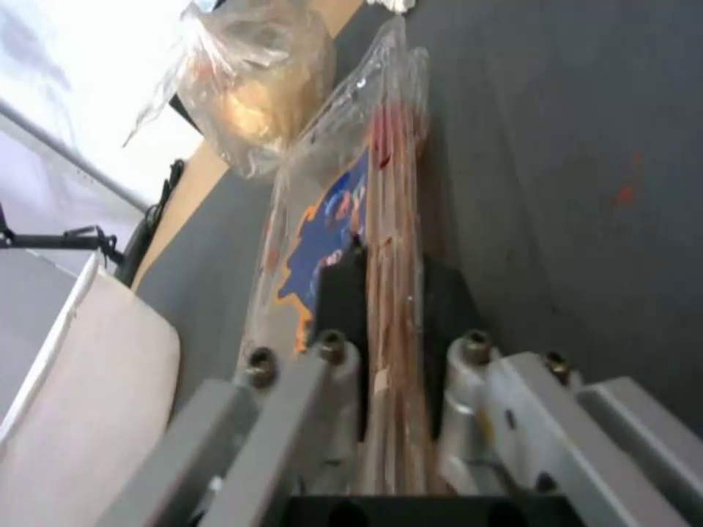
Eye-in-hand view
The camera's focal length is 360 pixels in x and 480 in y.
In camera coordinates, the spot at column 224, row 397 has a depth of 7.5 cm.
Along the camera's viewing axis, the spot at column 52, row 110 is 78.1 cm out.
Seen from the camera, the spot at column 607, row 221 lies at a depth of 11.8 cm.
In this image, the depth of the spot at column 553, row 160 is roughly 14.3 cm.
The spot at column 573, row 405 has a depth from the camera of 6.8 cm.
